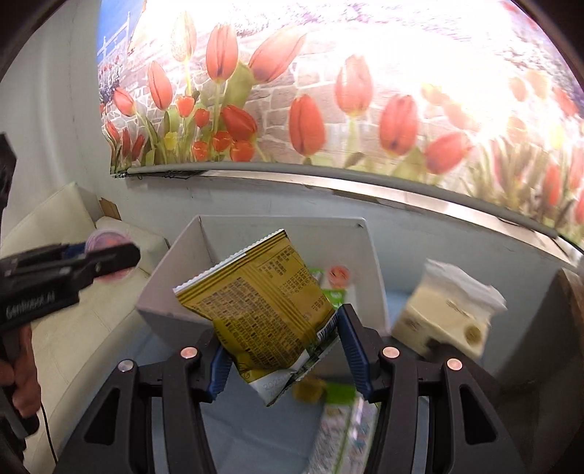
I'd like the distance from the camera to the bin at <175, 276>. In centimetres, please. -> Estimated at 30.5 centimetres.
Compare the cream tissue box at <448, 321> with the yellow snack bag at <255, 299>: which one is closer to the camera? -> The yellow snack bag is the nearer one.
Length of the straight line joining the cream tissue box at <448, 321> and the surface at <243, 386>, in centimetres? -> Just about 27.8 centimetres.
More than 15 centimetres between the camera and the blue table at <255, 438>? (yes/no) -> yes
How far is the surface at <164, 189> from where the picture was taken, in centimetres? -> About 60.7 centimetres.
